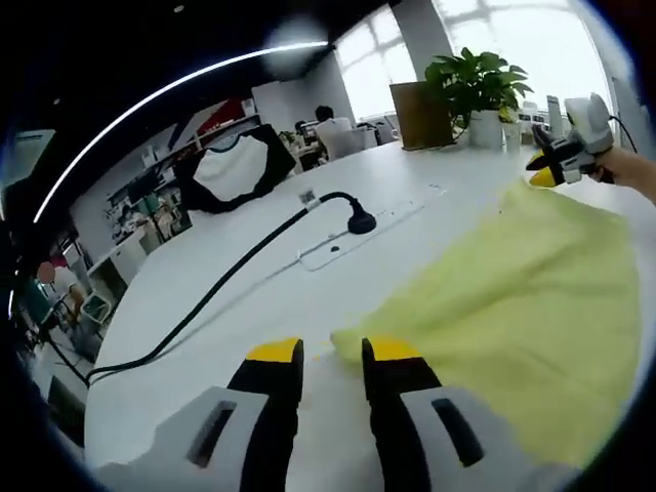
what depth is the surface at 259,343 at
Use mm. 163 millimeters
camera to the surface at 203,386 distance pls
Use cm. 12.6 centimeters
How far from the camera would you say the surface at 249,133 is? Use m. 0.770 meters
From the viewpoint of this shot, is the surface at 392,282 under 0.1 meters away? No
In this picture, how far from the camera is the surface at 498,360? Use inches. 3.4 inches
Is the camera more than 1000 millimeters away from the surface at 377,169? No
